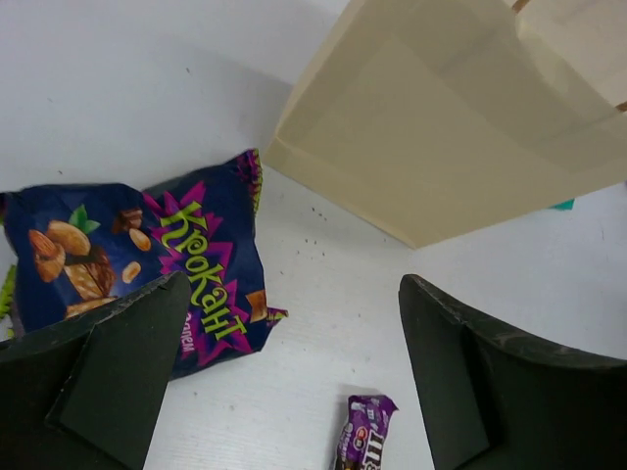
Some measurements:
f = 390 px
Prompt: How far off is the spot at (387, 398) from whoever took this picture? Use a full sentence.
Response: The camera is separated from the spot at (387, 398) by 38.2 centimeters.

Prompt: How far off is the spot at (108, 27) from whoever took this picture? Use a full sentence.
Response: The camera is separated from the spot at (108, 27) by 38.9 centimeters.

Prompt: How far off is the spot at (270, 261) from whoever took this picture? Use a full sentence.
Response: The camera is separated from the spot at (270, 261) by 38.8 centimeters.

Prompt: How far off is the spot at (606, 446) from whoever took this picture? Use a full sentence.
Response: The camera is separated from the spot at (606, 446) by 5.1 centimeters.

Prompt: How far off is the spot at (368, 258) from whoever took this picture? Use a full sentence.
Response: The camera is separated from the spot at (368, 258) by 42.9 centimeters.

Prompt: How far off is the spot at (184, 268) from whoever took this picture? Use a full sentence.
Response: The camera is separated from the spot at (184, 268) by 29.5 centimeters.

